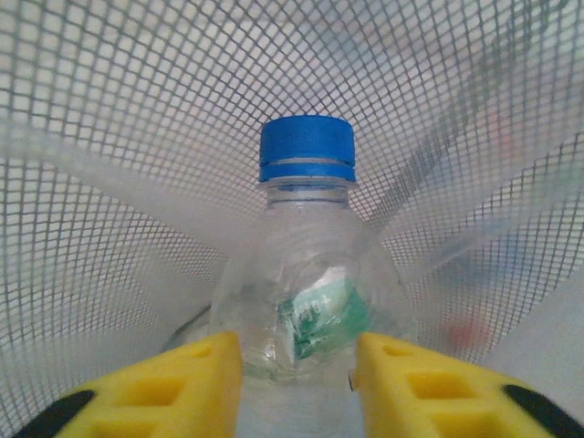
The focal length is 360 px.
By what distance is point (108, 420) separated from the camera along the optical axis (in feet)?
0.189

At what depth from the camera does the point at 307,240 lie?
102 millimetres

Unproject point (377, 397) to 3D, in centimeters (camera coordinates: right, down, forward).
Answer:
(1.8, 3.7, 7.4)

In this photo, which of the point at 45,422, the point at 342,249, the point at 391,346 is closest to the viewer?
the point at 45,422

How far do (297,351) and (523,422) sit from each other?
53 millimetres

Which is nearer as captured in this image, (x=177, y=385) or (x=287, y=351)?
(x=177, y=385)

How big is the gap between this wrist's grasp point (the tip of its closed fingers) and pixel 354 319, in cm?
1.7

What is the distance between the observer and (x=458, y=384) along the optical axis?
0.068 m

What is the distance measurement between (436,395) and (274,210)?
2.53 inches

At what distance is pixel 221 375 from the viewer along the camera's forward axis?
0.075m

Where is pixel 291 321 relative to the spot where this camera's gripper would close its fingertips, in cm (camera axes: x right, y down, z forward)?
(-0.2, -0.8, 0.1)

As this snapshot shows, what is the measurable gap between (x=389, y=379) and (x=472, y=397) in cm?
1.4

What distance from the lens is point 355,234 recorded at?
107 millimetres

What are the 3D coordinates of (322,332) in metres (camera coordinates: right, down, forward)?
(0.008, 0.030, 0.095)

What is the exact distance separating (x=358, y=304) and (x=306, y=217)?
0.029 m

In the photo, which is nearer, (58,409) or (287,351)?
(58,409)

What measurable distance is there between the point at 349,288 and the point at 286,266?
1.8cm

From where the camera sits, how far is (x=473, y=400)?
0.059 m

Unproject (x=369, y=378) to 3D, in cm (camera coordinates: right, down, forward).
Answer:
(1.7, 3.6, 8.1)

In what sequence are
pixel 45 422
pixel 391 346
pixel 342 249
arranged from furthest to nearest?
pixel 342 249 → pixel 391 346 → pixel 45 422

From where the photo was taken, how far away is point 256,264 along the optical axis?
0.341 ft

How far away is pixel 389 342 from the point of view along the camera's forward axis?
0.083m

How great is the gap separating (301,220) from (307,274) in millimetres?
17

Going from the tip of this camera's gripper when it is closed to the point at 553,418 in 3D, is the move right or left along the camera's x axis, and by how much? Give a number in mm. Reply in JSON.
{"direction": "right", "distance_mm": 38}

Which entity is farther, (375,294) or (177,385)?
(375,294)

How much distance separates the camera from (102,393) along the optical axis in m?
0.063
